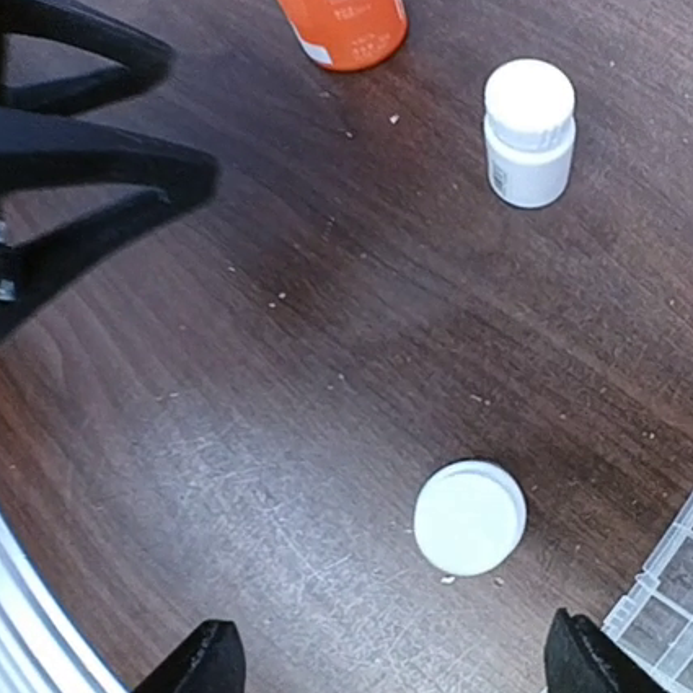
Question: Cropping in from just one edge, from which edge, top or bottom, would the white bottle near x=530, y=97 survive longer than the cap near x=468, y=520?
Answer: bottom

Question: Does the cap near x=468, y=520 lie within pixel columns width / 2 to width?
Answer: yes

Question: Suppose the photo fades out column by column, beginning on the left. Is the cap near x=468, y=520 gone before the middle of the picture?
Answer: no

